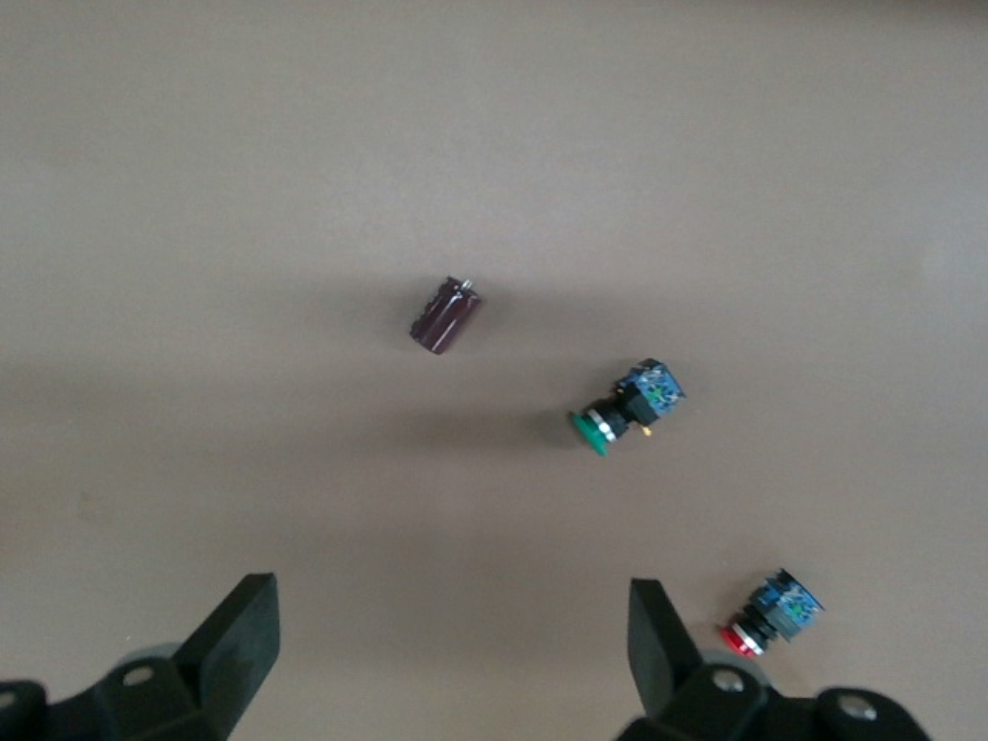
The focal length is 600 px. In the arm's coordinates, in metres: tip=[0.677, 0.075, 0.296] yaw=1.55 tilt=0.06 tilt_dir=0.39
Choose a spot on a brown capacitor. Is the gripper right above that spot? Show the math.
Brown capacitor: at (448, 312)
Where the gripper would land: (469, 383)
Error right in the image ≈ -0.014 m
Error up in the image ≈ 0.057 m
Image right, in the arm's axes = (cos(yaw), sin(yaw)) = (cos(1.55), sin(1.55)) = (0.021, 1.000)
Image up, in the arm's axes = (-sin(yaw), cos(yaw)) = (-1.000, 0.021)
Move = error right × image right + error up × image up = -0.014 × (0.021, 1.000) + 0.057 × (-1.000, 0.021) = (-0.057, -0.013) m
Target = tip + move = (0.677, 0.075) + (-0.057, -0.013) = (0.620, 0.062) m
Length of the move = √((-0.057)² + (-0.013)²) = 0.058 m
Lined up (within 0.02 m)? 0.058 ≥ 0.02, so no
